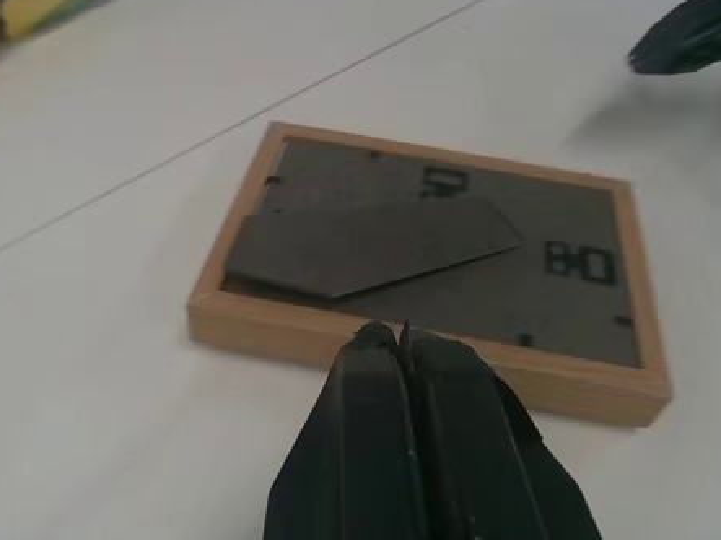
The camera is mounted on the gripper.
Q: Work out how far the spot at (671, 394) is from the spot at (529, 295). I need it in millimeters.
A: Around 56 mm.
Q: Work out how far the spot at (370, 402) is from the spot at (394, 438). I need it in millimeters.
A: Around 6 mm.
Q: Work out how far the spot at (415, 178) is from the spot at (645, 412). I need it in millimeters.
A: Around 124 mm.
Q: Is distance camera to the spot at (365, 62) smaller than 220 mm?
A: No.
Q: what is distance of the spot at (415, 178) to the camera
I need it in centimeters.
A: Around 27.0 cm.
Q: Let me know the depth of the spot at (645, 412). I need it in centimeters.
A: Around 21.8 cm.
